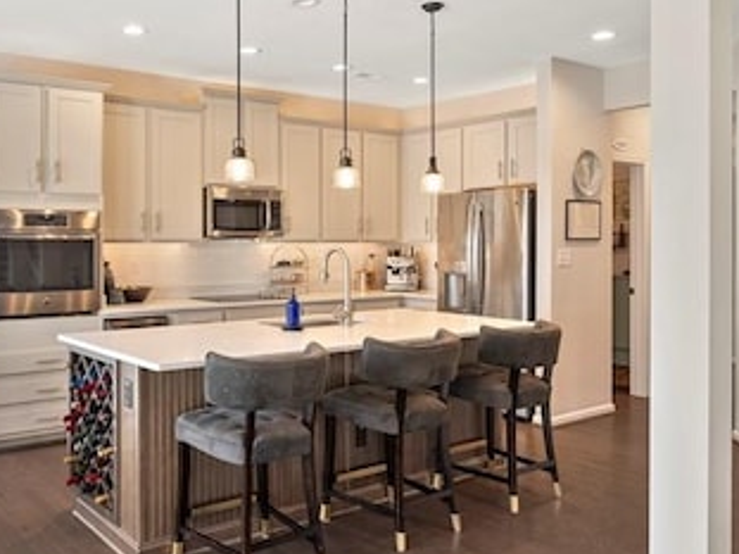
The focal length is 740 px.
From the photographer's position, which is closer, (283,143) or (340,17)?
(340,17)

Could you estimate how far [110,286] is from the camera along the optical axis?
5.27 m

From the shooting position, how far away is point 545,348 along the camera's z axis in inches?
157

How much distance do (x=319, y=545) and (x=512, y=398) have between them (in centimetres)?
137

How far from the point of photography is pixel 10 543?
3166 millimetres

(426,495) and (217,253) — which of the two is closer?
(426,495)

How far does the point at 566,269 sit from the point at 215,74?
3075mm

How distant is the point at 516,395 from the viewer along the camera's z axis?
3974mm

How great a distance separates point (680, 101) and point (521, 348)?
5.05ft

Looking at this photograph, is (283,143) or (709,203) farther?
(283,143)

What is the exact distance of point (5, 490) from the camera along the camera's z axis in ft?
12.5

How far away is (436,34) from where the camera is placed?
479 centimetres

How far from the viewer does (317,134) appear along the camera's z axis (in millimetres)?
6491

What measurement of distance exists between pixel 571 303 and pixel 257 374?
3.72 meters

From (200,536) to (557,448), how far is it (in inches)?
114

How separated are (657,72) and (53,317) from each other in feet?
12.3

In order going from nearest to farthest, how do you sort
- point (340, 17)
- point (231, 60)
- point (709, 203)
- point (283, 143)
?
point (709, 203), point (340, 17), point (231, 60), point (283, 143)

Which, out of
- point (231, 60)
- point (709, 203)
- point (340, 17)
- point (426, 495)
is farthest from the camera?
point (231, 60)

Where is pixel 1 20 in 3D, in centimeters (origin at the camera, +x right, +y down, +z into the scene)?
(-220, -154, 405)

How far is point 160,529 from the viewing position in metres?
3.11

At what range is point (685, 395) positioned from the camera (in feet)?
8.99

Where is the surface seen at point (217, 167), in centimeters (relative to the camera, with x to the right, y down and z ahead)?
(-124, -88, 580)

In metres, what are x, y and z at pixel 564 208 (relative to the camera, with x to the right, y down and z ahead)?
(1.39, -0.52, 5.80)
